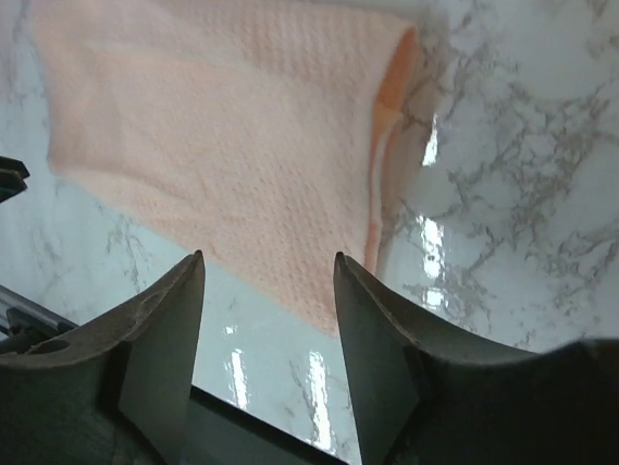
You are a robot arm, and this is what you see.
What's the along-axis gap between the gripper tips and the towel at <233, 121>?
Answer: Approximately 9.7 centimetres.
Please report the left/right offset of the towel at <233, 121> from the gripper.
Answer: Roughly 1.8 centimetres to the left for the towel at <233, 121>.
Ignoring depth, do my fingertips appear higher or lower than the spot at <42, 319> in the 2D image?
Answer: The fingertips are higher in the 2D image.
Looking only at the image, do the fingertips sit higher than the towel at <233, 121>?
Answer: No.
